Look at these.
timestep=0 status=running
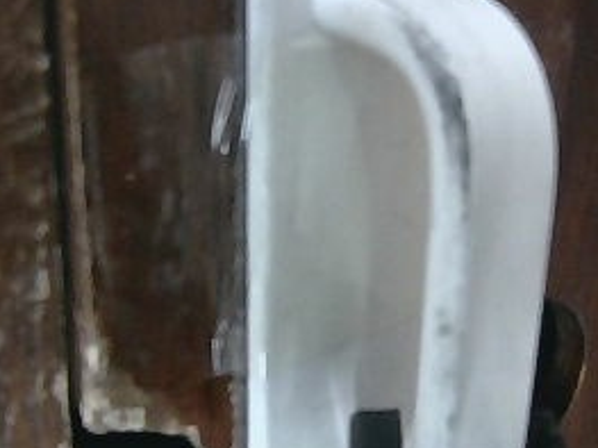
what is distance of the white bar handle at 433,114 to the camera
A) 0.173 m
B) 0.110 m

B

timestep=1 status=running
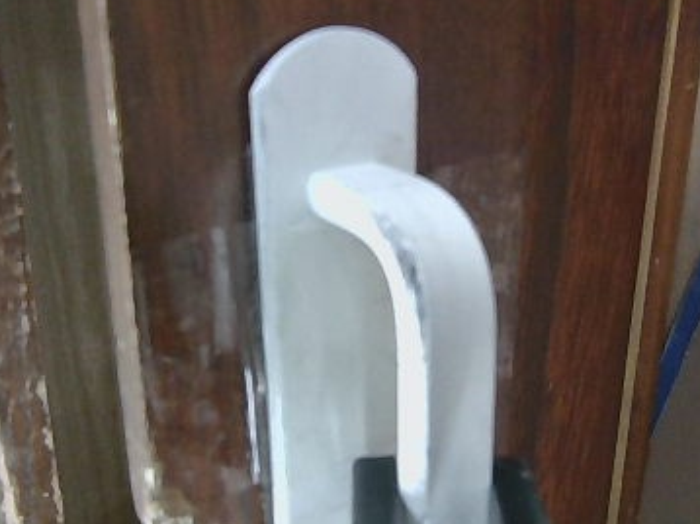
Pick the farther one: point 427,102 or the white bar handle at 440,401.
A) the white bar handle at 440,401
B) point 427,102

B

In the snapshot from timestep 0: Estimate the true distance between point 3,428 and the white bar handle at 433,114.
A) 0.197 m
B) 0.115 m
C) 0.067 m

C

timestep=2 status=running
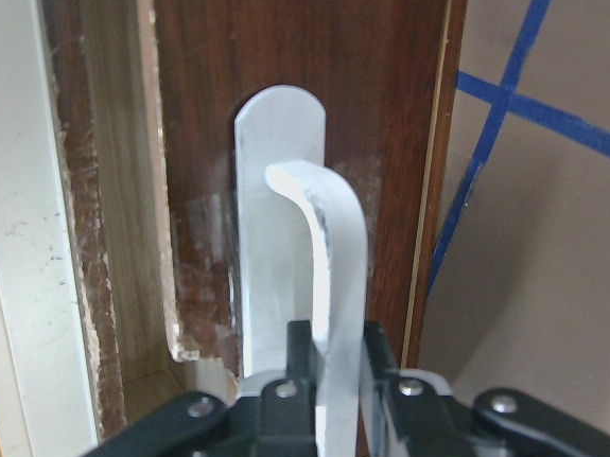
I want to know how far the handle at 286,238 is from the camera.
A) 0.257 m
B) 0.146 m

B

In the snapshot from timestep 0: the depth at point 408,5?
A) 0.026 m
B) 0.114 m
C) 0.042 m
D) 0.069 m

B

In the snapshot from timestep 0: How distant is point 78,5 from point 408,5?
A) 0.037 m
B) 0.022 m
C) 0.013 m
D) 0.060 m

A

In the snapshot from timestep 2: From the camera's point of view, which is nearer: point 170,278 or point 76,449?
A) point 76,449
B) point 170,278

B

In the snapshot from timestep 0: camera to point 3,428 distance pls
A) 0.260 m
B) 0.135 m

B

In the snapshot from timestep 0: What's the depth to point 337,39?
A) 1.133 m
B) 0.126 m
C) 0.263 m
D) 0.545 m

B

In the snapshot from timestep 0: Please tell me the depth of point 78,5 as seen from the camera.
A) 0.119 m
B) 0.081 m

A

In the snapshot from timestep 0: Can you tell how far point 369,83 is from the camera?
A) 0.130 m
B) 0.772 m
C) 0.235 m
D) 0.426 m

A

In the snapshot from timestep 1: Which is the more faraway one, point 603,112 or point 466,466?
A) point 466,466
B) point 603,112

B

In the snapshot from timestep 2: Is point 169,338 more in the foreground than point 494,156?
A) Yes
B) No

A

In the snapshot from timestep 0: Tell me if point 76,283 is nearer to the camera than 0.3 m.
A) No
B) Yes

B

